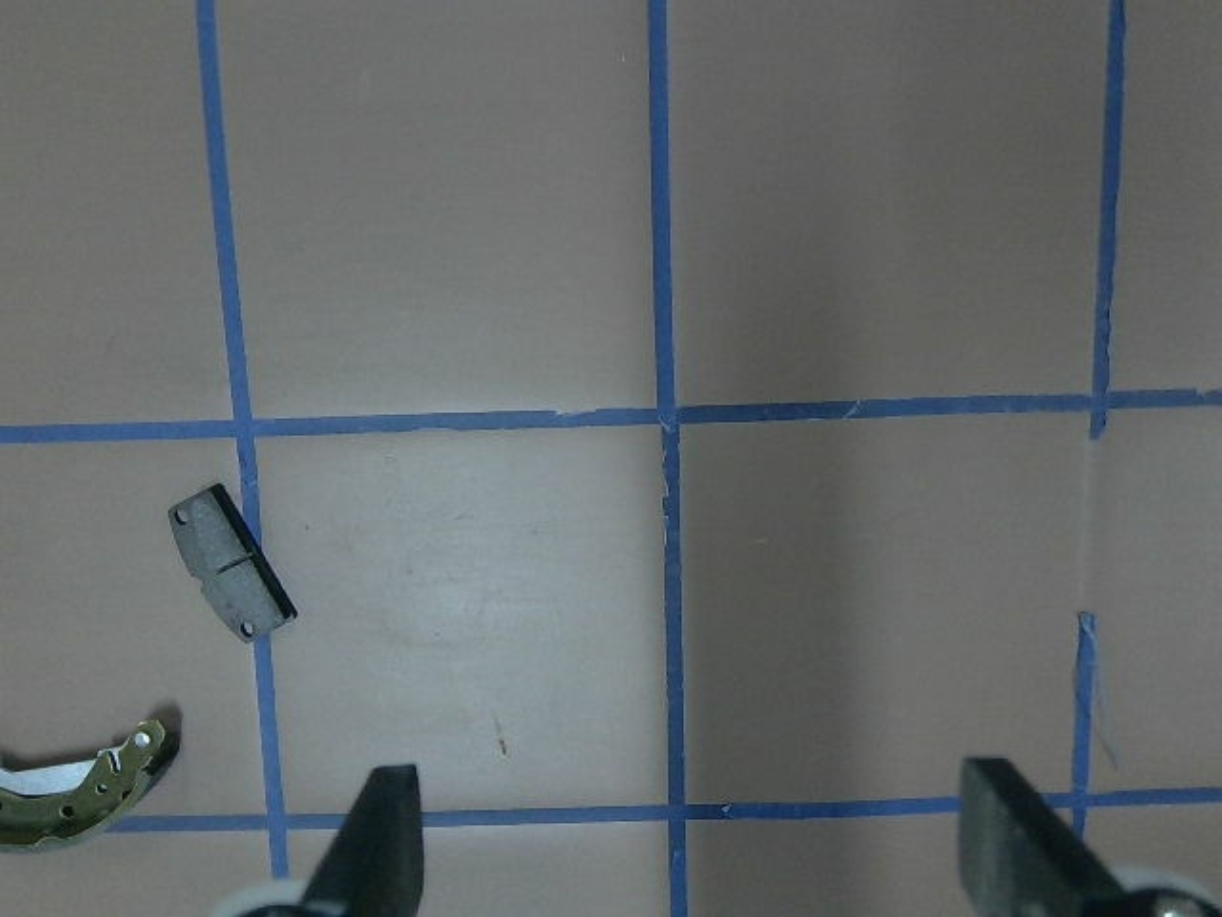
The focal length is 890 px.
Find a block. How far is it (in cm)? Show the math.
Location: (231, 591)
Opposite edges: (188, 497), (267, 632)
Apparent size = √((267 − 188)² + (632 − 497)²) = 156 px
True size ≈ 8.9 cm
Distance = focal length × true size ÷ apparent size = 890 × 8.9 ÷ 156 = 50.8 cm
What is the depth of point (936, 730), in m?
0.53
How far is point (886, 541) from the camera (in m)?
0.51
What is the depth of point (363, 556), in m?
0.51
